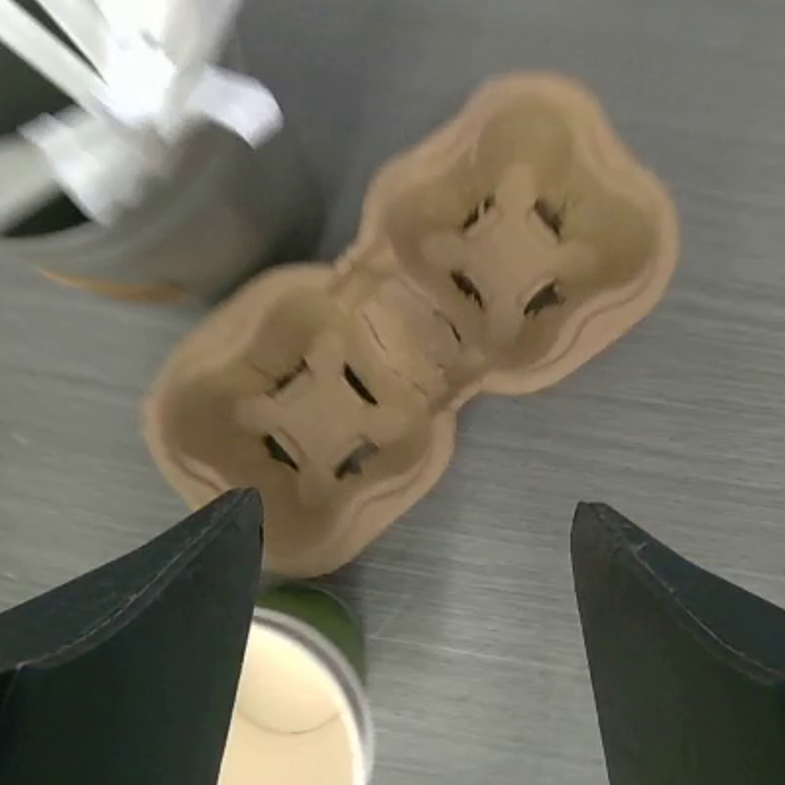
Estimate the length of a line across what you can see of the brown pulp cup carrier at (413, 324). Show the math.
True span ≈ 20.9 cm
Edges: (195, 506), (625, 149)
Span in pixels = sqrt((625 - 195)^2 + (506 - 149)^2) = 559 px
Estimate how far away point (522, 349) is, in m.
0.30
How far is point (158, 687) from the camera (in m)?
0.10
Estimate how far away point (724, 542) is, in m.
0.35
